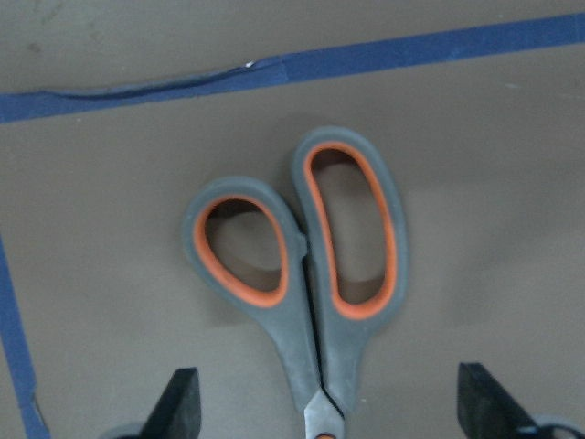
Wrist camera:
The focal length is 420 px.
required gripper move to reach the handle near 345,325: 7 millimeters right, 20 millimeters up and 3 millimeters back
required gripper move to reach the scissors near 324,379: 1 millimeter left, 2 millimeters down and 0 millimeters back
